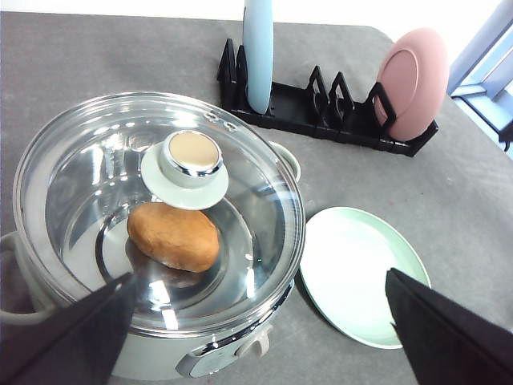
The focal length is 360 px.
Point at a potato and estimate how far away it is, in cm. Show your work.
Location: (179, 237)
Opposite edges: (128, 226), (218, 246)
Size in pixels = sqrt((218 - 128)^2 + (246 - 226)^2) = 92 px
True size ≈ 8.8 cm
Distance from the camera = focal length * true size / size in pixels = 360 * 8.8 / 92 = 34.4 cm
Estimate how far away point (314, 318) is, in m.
0.458
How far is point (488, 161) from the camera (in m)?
0.857
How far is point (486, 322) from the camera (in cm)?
8.9
